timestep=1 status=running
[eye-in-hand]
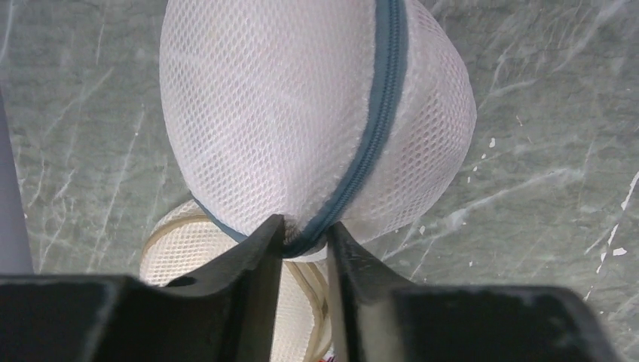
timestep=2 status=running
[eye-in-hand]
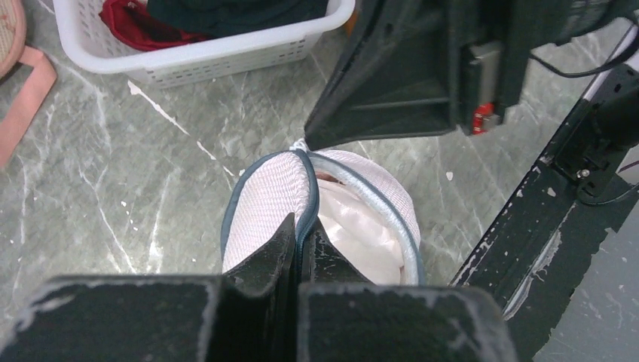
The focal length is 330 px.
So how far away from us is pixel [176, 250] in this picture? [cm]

33.8 cm

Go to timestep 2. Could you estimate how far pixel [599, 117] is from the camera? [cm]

40.2 cm

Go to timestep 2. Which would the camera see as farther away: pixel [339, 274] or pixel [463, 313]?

pixel [339, 274]

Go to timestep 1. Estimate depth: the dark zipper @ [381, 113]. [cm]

13.4 cm

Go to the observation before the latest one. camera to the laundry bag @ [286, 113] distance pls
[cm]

14.9 cm

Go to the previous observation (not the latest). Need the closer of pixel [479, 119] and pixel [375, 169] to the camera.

pixel [375, 169]

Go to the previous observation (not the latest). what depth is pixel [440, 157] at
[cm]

15.6 cm

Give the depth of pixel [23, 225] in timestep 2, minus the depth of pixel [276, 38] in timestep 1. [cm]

18.8 cm

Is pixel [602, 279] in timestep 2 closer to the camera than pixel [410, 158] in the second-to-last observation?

no

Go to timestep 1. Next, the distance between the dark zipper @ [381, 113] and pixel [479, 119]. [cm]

13.0 cm

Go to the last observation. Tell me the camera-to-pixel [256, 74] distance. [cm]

39.6 cm

